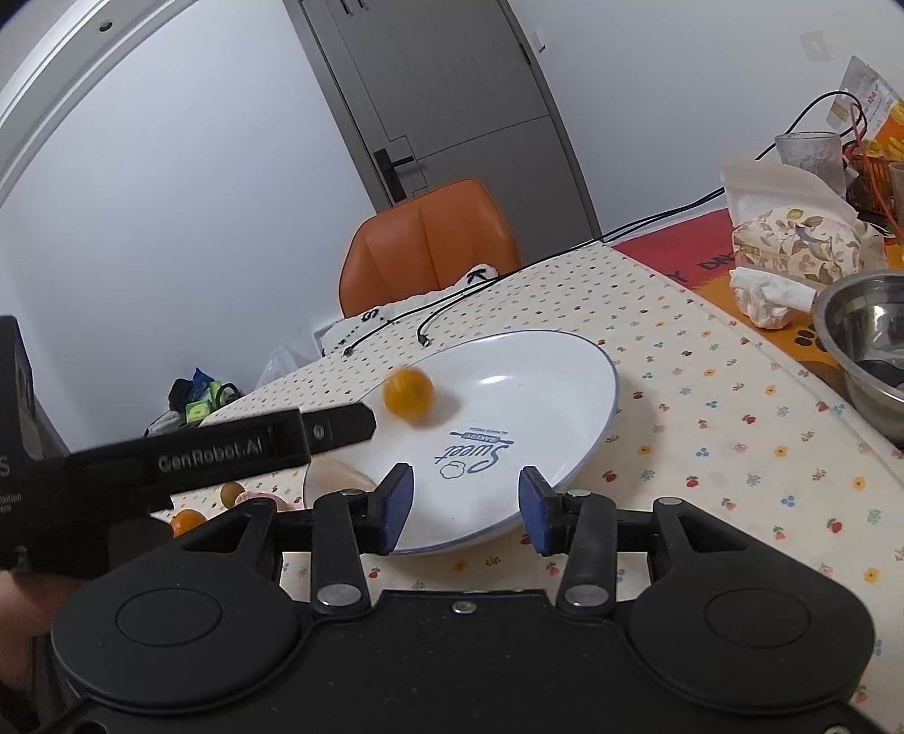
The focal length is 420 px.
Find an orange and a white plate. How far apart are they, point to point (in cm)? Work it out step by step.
Orange: pixel (406, 388), depth ≈ 31.1 cm
White plate: pixel (519, 398), depth ≈ 29.8 cm
Gap in the image plane ≈ 8.2 cm
Depth gap = 31.1 − 29.8 = 1.3 cm
Straight-line distance = √(gap in the image plane² + depth gap²) = √(8.2² + 1.3²) = 8.3 cm
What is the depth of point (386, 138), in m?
1.509
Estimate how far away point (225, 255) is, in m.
1.623
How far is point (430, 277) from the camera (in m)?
1.009
